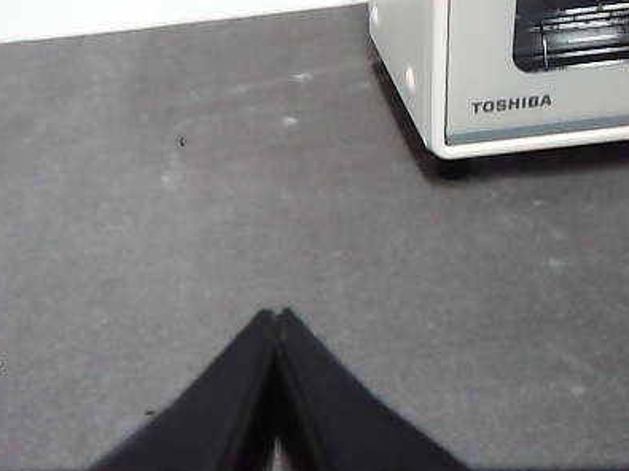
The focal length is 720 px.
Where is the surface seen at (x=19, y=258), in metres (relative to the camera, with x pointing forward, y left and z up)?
(0.382, 0.158, -0.012)

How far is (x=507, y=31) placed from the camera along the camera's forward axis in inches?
13.99

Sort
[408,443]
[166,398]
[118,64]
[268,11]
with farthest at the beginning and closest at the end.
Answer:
[268,11] → [118,64] → [166,398] → [408,443]

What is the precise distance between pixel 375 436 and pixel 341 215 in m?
0.31

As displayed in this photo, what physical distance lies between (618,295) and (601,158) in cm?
12.5

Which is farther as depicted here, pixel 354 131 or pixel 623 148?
pixel 354 131

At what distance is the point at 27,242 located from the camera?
1.295ft

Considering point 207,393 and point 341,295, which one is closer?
point 207,393

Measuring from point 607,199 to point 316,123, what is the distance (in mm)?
192

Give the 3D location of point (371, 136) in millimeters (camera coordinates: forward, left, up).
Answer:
(471, -37, 65)

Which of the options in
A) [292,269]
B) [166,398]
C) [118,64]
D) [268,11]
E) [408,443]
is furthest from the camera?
[268,11]

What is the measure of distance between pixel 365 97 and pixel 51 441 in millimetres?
330

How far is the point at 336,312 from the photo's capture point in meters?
0.33

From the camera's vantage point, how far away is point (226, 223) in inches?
15.67

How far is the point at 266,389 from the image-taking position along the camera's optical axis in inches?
4.21

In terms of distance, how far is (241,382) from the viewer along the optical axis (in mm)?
101

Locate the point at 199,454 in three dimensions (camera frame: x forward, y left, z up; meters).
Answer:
(0.083, 0.013, -0.025)

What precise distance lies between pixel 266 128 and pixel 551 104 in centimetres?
19.2

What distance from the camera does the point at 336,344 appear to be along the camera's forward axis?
0.31 metres

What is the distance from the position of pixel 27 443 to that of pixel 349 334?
0.448ft

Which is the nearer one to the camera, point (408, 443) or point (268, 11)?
point (408, 443)

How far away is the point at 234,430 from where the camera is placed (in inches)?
3.47

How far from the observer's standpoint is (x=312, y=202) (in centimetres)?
41.0
